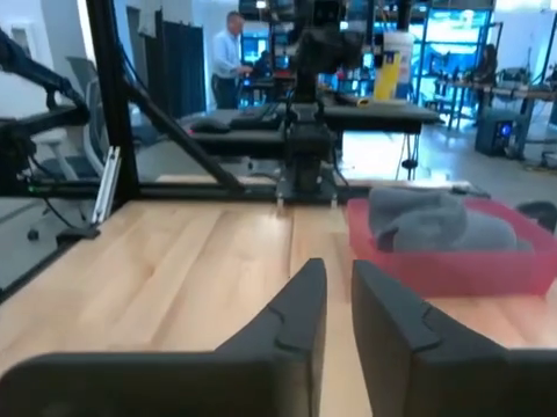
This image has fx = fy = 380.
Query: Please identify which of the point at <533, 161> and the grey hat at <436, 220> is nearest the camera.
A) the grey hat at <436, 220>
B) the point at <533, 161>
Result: A)
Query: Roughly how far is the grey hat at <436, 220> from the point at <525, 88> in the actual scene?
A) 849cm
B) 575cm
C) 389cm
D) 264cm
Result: C)
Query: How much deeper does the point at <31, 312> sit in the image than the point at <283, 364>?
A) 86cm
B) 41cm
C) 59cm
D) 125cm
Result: B)
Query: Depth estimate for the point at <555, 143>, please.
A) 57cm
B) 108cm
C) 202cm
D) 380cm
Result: D)
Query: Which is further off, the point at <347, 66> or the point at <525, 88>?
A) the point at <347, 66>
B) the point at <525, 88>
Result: B)
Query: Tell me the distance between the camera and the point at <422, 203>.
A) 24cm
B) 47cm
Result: B)
